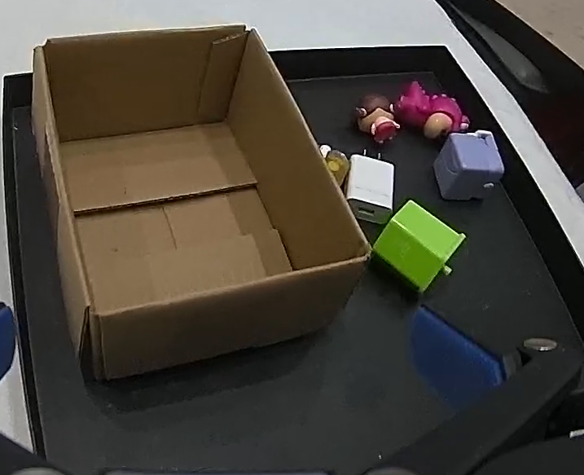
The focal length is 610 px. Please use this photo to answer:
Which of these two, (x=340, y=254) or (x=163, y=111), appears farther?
(x=163, y=111)

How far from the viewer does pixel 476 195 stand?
19.99 inches

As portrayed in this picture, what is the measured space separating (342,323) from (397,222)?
79mm

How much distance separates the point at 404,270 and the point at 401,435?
114mm

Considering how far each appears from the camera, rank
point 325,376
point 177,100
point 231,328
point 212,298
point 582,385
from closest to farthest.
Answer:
point 582,385 < point 212,298 < point 231,328 < point 325,376 < point 177,100

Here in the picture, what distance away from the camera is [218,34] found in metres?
0.407

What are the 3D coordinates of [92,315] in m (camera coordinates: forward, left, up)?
(0.276, 0.093, -0.039)

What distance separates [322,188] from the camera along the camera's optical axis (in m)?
0.369

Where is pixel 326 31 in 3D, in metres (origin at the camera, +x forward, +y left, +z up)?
(0.611, -0.039, 0.214)

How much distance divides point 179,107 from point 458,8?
0.480 m

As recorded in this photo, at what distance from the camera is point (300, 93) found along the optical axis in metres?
0.538

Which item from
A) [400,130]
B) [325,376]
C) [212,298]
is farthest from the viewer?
[400,130]

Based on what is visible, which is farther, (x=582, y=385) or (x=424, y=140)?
(x=424, y=140)

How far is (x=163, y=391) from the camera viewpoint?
36.0cm

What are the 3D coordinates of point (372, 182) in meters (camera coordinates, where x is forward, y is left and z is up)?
(0.470, -0.063, 0.042)

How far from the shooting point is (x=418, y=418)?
0.391m

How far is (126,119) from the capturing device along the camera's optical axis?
1.417ft

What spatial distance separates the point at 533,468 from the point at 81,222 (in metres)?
0.378

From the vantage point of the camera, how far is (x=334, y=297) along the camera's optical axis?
353 millimetres

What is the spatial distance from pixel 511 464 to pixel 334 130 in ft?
1.541

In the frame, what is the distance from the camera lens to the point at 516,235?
0.505 metres

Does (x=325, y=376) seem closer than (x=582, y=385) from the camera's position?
No

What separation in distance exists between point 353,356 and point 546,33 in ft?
1.925
